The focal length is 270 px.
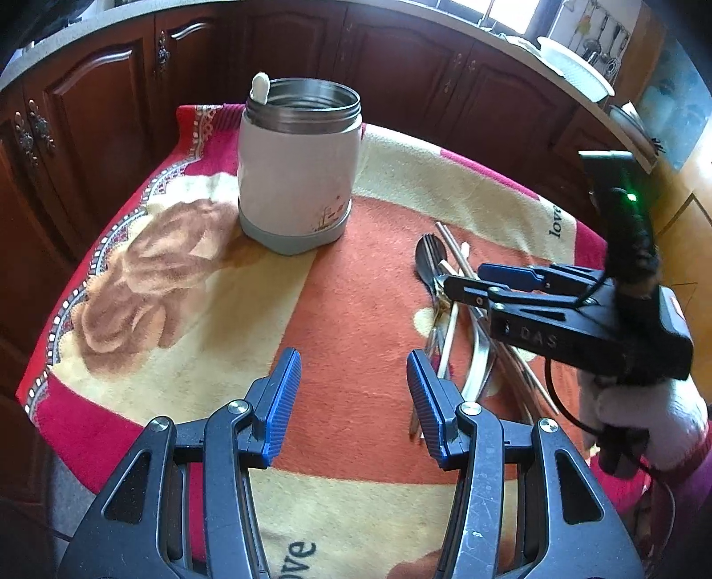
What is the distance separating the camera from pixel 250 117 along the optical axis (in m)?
0.147

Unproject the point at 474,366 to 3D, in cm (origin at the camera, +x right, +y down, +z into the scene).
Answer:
(9.7, 6.0, 19.8)

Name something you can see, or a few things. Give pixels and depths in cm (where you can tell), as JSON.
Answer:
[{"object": "white spoon", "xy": [259, 87], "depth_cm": 13.3}, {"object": "white container", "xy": [298, 177], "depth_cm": 17.4}, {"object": "white basin", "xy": [574, 67]}]

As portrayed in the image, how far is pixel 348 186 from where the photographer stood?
208 millimetres

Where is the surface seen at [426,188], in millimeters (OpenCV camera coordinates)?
(85, -119, 291)

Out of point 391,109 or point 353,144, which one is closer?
point 353,144

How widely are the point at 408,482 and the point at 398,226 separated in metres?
0.234

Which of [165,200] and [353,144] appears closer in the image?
[353,144]

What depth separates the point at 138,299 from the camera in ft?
0.595

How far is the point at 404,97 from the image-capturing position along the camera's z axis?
2.457 feet

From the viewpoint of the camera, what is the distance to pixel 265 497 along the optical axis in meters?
0.133

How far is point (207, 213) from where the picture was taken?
0.789ft

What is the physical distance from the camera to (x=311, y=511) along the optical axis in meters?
0.134

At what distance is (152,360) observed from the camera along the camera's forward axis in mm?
160

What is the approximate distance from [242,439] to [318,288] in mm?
160

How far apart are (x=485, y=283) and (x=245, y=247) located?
0.196 meters

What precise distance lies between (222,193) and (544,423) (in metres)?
0.314
